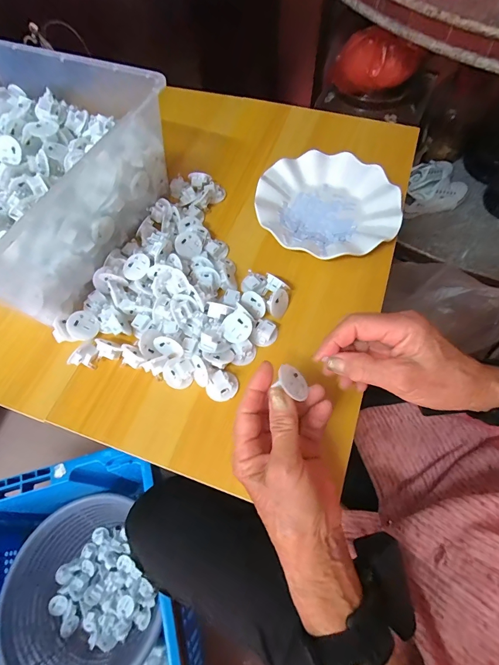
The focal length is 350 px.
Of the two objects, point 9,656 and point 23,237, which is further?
point 9,656

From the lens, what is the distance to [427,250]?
1.06 metres

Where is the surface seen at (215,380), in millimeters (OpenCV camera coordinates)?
(-35, 48, 355)

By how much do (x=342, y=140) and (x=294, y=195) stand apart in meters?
0.23

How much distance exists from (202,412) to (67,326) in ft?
0.57

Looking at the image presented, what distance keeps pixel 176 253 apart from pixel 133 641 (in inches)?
27.62

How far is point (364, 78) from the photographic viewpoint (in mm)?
893

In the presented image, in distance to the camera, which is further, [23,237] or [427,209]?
[427,209]

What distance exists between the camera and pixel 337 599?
0.24 m

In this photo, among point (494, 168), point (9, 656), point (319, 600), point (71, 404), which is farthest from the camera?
point (494, 168)

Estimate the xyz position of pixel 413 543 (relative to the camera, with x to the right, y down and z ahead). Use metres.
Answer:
(0.153, 0.197, 0.327)

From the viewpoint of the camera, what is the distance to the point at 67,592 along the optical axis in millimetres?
672

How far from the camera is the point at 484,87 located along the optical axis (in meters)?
0.97

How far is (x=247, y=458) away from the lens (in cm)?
27.8

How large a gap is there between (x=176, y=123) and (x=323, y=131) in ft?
0.83

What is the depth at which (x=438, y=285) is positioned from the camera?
2.258 feet

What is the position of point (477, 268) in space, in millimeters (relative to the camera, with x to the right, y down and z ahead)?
(665, -185, 1021)

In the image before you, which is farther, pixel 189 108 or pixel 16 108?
pixel 189 108

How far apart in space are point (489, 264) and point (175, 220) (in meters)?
0.97

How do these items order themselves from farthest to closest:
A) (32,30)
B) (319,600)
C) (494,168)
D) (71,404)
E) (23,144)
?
(494,168) → (32,30) → (23,144) → (71,404) → (319,600)

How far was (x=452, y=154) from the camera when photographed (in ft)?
3.93

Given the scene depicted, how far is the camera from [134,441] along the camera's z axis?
34.3 centimetres

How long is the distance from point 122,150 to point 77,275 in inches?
6.14
